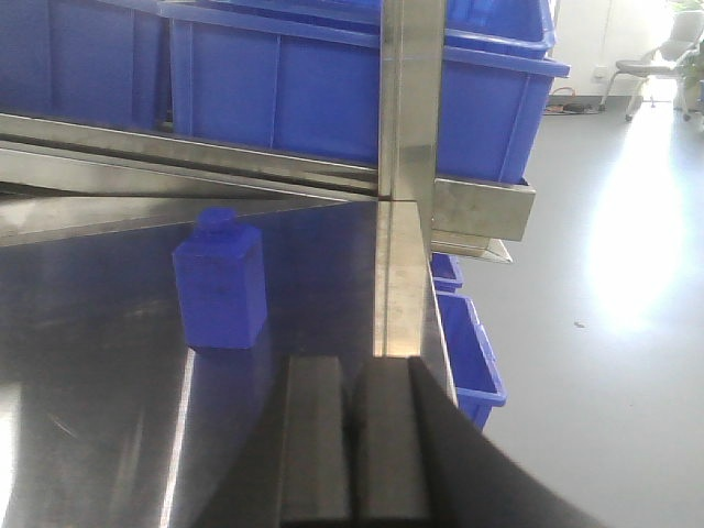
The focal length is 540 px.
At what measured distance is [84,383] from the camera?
1.066 ft

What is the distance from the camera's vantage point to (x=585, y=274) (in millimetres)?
2057

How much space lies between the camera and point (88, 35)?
0.67 metres

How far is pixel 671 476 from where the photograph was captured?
48.36 inches

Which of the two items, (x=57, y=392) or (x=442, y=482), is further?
(x=57, y=392)

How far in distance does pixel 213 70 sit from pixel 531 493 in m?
0.64

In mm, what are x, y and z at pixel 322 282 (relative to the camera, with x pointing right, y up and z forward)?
(-25, -29, 441)

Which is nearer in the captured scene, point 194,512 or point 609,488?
point 194,512

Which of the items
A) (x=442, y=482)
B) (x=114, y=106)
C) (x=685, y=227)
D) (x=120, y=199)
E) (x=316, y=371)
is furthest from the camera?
(x=685, y=227)

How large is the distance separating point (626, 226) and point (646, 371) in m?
1.06

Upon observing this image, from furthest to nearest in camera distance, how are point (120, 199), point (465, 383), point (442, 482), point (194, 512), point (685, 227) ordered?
1. point (685, 227)
2. point (465, 383)
3. point (120, 199)
4. point (194, 512)
5. point (442, 482)

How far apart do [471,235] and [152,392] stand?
0.47 m

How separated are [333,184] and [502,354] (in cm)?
114.2

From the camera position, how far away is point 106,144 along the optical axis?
64.9 centimetres

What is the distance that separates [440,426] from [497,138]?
23.99 inches

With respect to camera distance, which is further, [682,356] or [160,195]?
[682,356]

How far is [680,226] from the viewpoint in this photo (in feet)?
7.97

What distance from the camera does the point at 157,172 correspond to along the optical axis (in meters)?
0.63

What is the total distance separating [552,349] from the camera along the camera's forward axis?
1650 mm

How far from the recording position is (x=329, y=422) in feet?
0.30

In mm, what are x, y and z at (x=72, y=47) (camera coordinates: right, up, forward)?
(-348, 245, 673)

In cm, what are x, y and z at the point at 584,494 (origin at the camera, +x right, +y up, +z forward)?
(49.8, -53.8, 118.3)

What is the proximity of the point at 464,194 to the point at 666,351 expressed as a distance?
132.5cm
